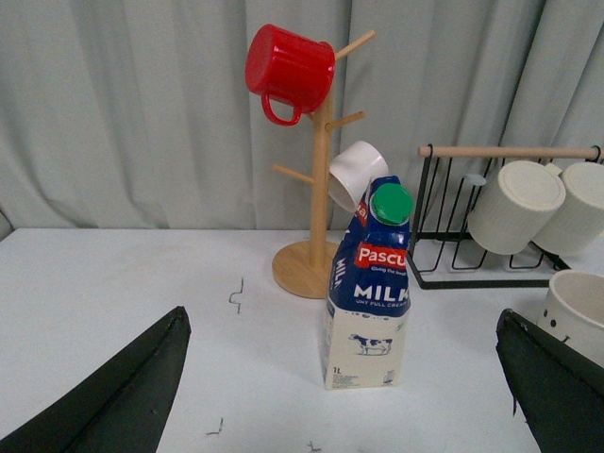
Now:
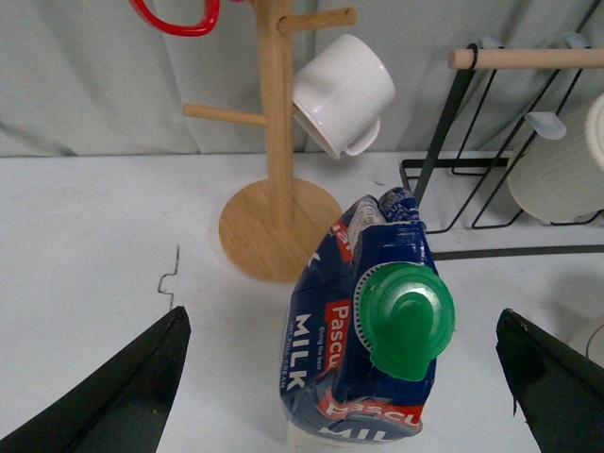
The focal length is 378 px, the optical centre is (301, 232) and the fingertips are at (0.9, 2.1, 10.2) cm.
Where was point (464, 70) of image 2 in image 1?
[427, 158]
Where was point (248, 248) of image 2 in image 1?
[293, 276]
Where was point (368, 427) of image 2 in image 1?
[380, 282]
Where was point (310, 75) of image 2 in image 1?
[339, 160]
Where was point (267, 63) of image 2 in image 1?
[318, 146]
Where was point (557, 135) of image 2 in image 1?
[481, 183]
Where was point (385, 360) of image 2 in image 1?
[384, 213]
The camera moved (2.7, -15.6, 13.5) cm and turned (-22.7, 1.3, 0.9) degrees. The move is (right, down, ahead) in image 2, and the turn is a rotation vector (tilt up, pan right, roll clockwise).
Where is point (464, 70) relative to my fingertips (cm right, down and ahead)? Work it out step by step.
Match in image 1: (427, 158)
Lens distortion: small
Corrected for the turn = (427, 158) rotated by (22.7, -1.3, -0.9) degrees = (437, -22)
Parallax in y = -22 - 70 = -92 px
Pixels from centre = -22 - 232 = -254 px
Depth = (focal length × move down - pixels from centre × move ahead) / parallax = (378 × (-15.6) - (-254) × 13.5) / (-92) = (-5896.8 - (-3429)) / (-92) = -2467.8 / (-92) = 26.8 cm
Right of the camera ≈ 11.7 cm
Down from the camera ≈ -11.6 cm
From the fingertips = (right, down, depth) - fingertips = (11.7, -11.6, 26.8) - (0.9, 2.1, 10.2) = (10.8, -13.7, 16.6) cm
If I closed now, would that point be between the fingertips? no
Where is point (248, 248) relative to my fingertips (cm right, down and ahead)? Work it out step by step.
Match in image 1: (293, 276)
Lens distortion: small
Corrected for the turn = (293, 276) rotated by (22.7, -1.3, -0.9) degrees = (283, 123)
Parallax in y = 123 - 248 = -125 px
Pixels from centre = 123 - 232 = -109 px
Depth = (focal length × move down - pixels from centre × move ahead) / parallax = (378 × (-15.6) - (-109) × 13.5) / (-125) = (-5896.8 - (-1471.5)) / (-125) = -4425.3 / (-125) = 35.4 cm
Right of the camera = (x - centre x) × depth / focal length = (248 - 301) × 35.4 / 378 = -5.0 cm
Down from the camera = (y - centre y) × depth / focal length = (248 - 232) × 35.4 / 378 = 1.5 cm
From the fingertips = (right, down, depth) - fingertips = (-5.0, 1.5, 35.4) - (0.9, 2.1, 10.2) = (-5.9, -0.6, 25.2) cm
If I closed now, would that point be between the fingertips? no
